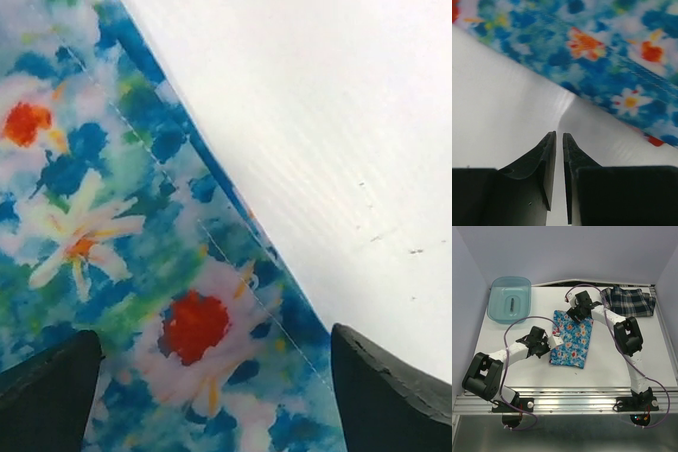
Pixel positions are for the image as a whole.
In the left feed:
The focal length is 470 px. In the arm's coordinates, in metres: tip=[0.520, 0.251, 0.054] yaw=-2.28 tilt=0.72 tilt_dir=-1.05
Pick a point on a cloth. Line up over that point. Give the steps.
Cloth: at (26, 204)
Where the gripper would land: (203, 327)
Offset right in the image ≈ -0.053 m
Offset up in the image ≈ 0.043 m
Image right, in the arm's axes = (cos(yaw), sin(yaw)) = (cos(-2.28), sin(-2.28)) = (-0.651, -0.759)
Image up, in the arm's axes = (-sin(yaw), cos(yaw)) = (0.759, -0.651)
Move = offset right × image right + offset up × image up = -0.053 × (-0.651, -0.759) + 0.043 × (0.759, -0.651) = (0.067, 0.012) m
New position = tip + move = (0.520, 0.251) + (0.067, 0.012) = (0.587, 0.263) m
Distance to move = √(0.067² + 0.012²) = 0.068 m
Already lined up (within 0.02 m)? 0.068 ≥ 0.02, so no
